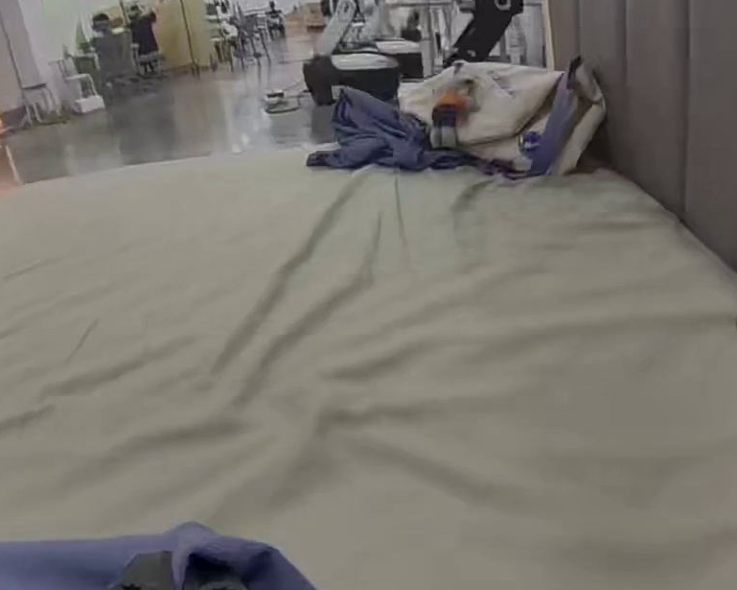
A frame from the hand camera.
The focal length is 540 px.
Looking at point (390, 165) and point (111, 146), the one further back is point (111, 146).
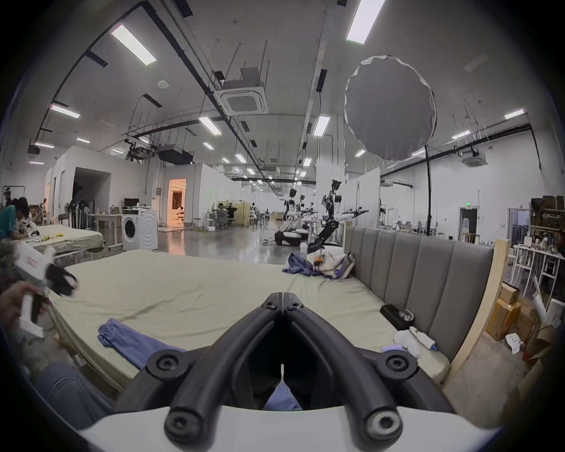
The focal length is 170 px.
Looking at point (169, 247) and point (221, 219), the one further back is point (221, 219).
